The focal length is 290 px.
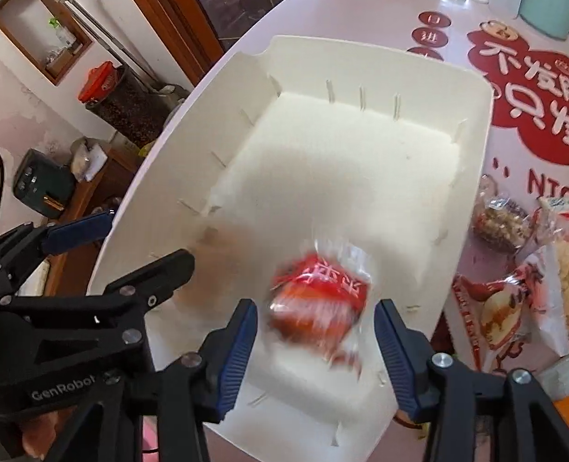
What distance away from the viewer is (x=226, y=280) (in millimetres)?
260

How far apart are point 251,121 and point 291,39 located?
10.5 centimetres

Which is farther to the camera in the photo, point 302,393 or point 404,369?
point 302,393

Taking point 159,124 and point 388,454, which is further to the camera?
point 159,124

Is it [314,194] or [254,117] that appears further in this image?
[254,117]

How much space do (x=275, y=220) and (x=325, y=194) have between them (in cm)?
5.2

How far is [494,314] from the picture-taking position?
0.460 feet

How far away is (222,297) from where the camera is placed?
0.255 m

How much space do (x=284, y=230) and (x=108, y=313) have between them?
18.6 centimetres

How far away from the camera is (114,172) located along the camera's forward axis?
1082mm

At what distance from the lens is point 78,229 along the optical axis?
154 mm

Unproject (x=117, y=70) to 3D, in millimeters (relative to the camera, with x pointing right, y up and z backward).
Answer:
(-734, 671, -911)

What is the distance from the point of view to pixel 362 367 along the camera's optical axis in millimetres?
200

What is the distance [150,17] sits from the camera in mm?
781

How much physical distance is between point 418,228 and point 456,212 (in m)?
0.055

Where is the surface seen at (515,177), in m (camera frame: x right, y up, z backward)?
(0.228, 0.054, -0.209)

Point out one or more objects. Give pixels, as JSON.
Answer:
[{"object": "red packet", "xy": [319, 298]}]

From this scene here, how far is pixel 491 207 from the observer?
0.186m
